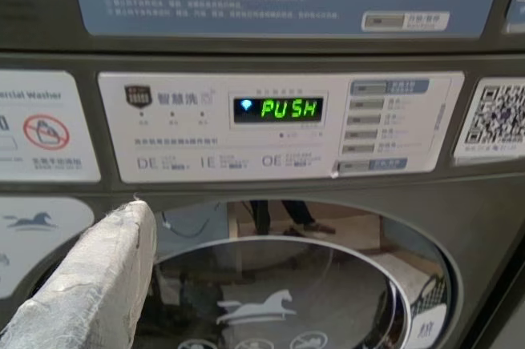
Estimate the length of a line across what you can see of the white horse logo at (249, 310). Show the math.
True size ≈ 8.0 cm
Endpoints: (220, 316), (283, 304)
Size in the image = sqrt((283 - 220)^2 + (316 - 304)^2) = 64 px
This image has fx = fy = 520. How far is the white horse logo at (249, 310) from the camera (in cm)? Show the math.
Depth = focal length * true size / size in the image = 520 * 8.0 / 64 = 65.0 cm
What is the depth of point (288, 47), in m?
0.375
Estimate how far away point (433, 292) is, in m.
0.672
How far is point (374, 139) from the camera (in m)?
0.452
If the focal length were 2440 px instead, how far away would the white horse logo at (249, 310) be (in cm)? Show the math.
Depth = focal length * true size / size in the image = 2440 * 8.0 / 64 = 305.0 cm
